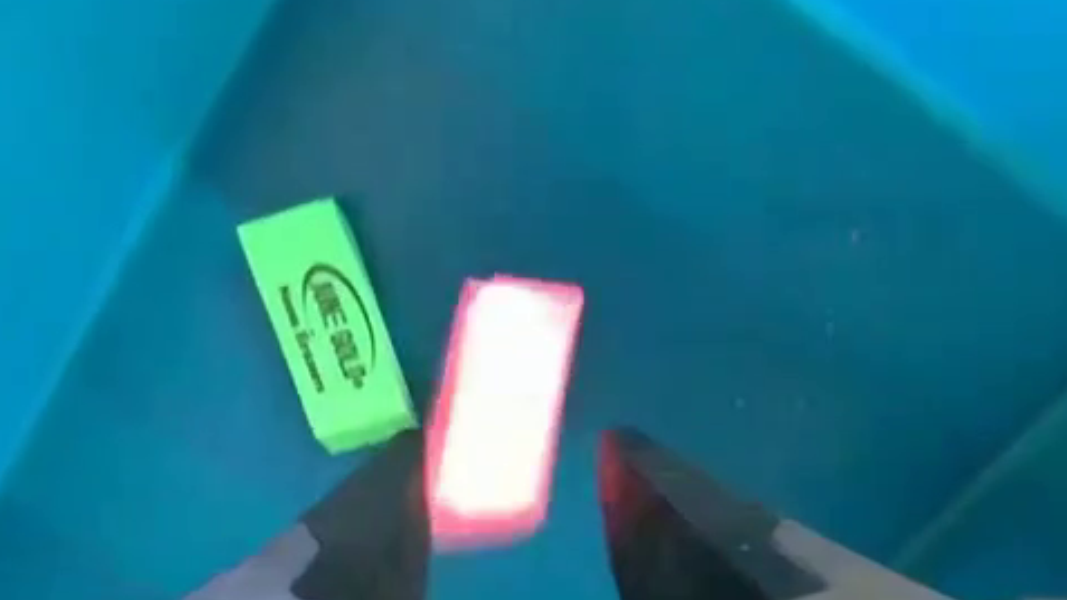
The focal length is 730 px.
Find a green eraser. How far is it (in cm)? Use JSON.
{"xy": [323, 330], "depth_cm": 13.9}
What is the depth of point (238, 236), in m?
0.144
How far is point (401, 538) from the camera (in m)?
0.076
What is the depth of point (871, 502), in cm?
14.8
